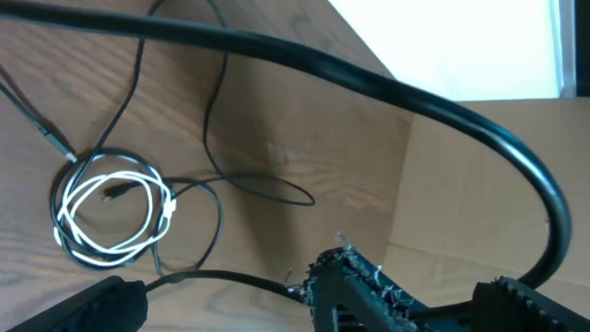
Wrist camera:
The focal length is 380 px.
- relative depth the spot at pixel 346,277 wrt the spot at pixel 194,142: -14.7 inches.
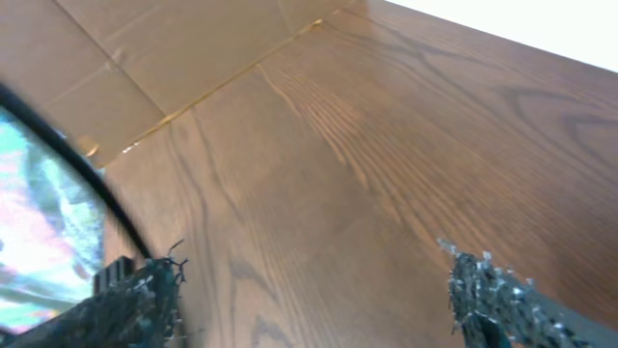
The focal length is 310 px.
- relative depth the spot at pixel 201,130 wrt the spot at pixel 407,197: 11.5 inches.
